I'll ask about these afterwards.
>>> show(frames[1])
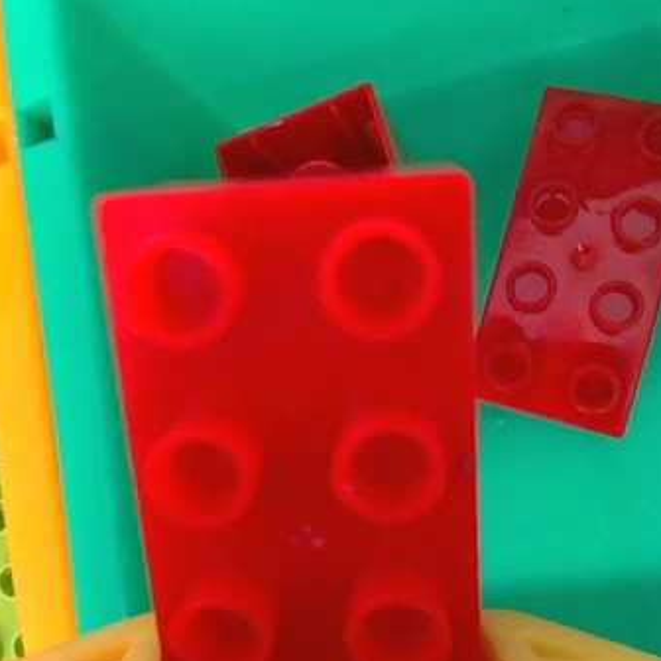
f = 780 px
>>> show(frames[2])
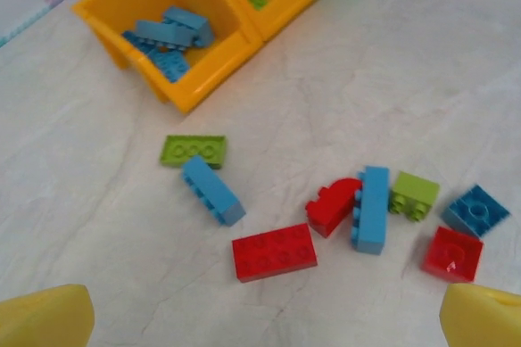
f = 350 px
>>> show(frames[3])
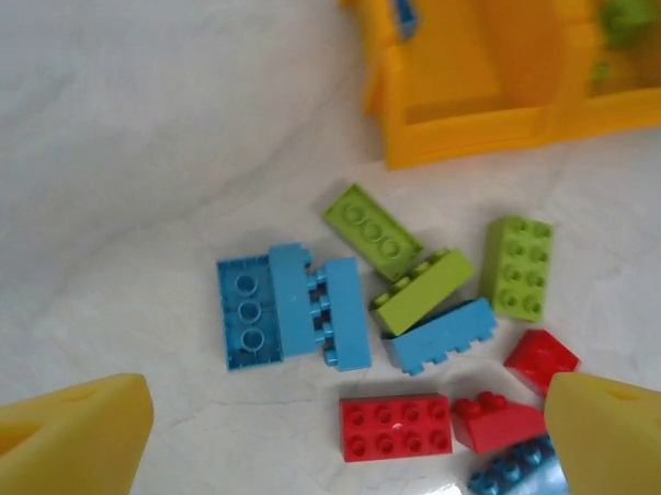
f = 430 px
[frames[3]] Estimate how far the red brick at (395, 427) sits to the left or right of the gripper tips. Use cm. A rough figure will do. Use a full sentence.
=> Centering the tool tip on the red brick at (395, 427) calls for a sideways translation of 3 centimetres to the right.
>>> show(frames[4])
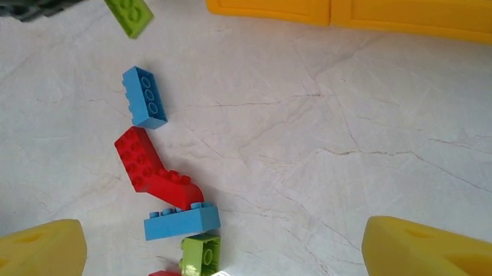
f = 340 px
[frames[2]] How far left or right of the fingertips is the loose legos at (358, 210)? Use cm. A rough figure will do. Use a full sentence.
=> The lateral offset of the loose legos at (358, 210) from the gripper fingertips is 7 centimetres to the right.
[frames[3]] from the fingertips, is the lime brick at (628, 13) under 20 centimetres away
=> No.
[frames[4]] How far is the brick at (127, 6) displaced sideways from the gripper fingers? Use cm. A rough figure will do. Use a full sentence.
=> For the fingers to line up with the brick at (127, 6), the hand should shift 9 centimetres to the left.
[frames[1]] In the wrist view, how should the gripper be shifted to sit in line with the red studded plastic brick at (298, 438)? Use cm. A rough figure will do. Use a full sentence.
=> To center the red studded plastic brick at (298, 438) on the tool axis, the gripper moves 0 centimetres to the left and 4 centimetres up.
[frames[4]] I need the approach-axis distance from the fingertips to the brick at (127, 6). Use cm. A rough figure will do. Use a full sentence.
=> The remaining forward travel before the fingers are even with the brick at (127, 6) is 26 centimetres.
